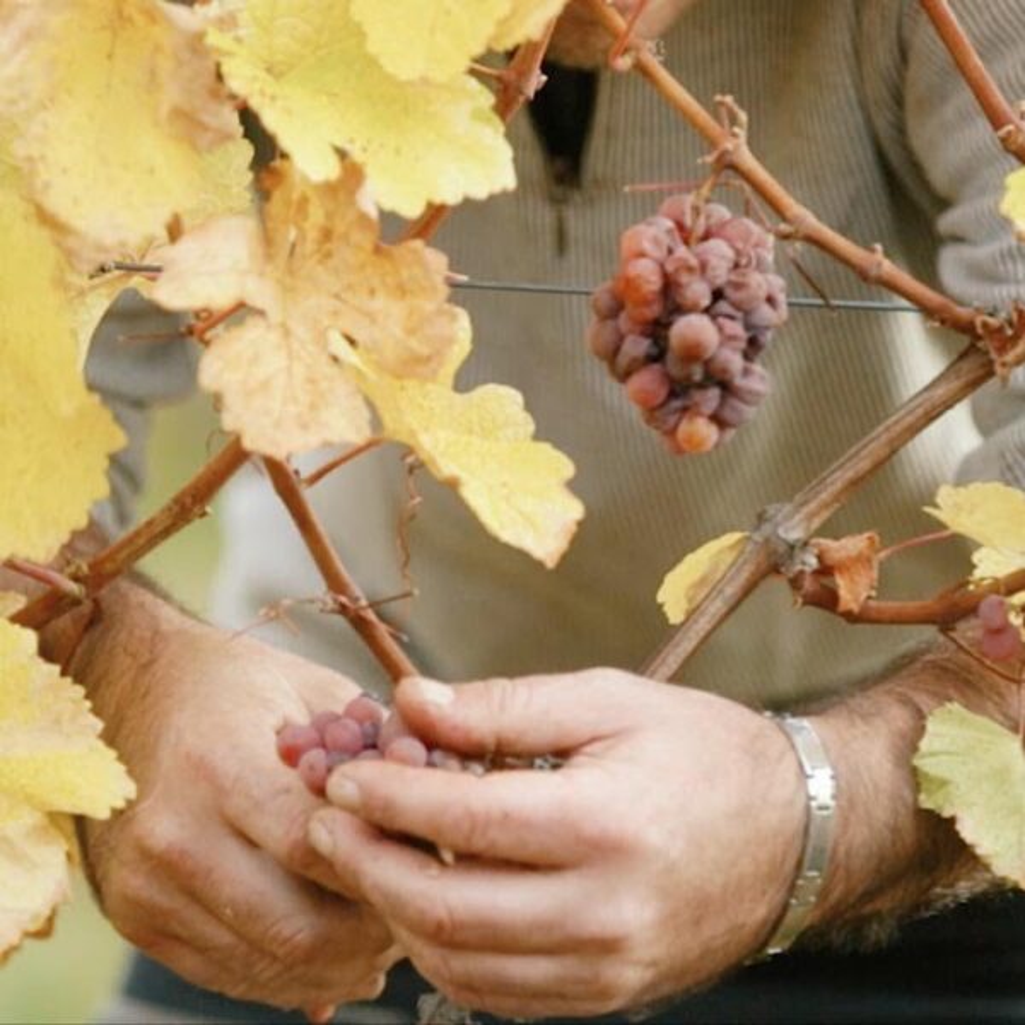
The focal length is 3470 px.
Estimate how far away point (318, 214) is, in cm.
84.9
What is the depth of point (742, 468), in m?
1.537
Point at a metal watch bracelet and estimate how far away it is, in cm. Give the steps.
Position in the image: (812, 831)
Endpoints: (786, 948), (810, 723)
Span in the image = sqrt((810 - 786)**2 + (948 - 723)**2) = 226 px
Real span ~ 7.0 cm
Distance from the camera = focal length * real span / span in the image = 3470 * 7.0 / 226 = 107.5 cm
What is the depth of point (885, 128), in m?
1.424
